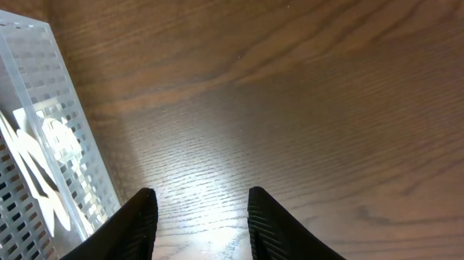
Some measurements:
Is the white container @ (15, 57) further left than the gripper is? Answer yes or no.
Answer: yes
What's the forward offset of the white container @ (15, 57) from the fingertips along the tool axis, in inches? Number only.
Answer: 5.6
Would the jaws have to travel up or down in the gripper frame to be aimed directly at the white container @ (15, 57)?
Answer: up
